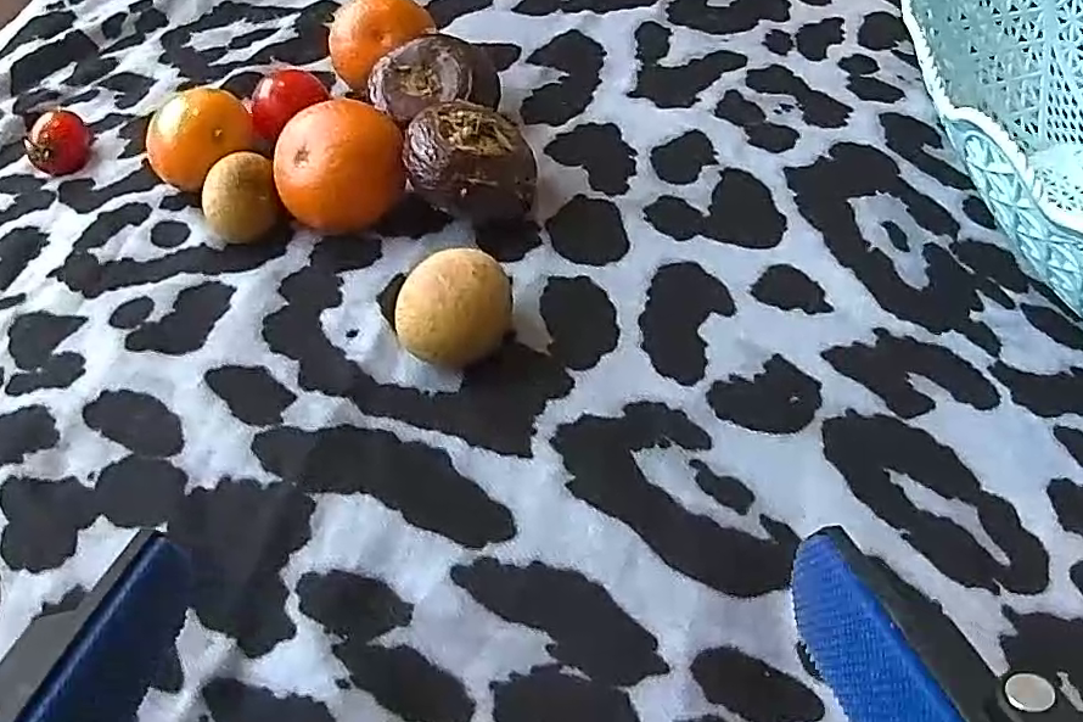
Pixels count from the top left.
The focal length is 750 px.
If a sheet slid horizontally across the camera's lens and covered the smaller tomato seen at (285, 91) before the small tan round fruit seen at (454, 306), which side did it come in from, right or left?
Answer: Left.
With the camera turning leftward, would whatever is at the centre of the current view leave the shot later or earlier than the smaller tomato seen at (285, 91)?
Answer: Earlier.
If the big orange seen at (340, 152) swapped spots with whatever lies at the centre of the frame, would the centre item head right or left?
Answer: Left.
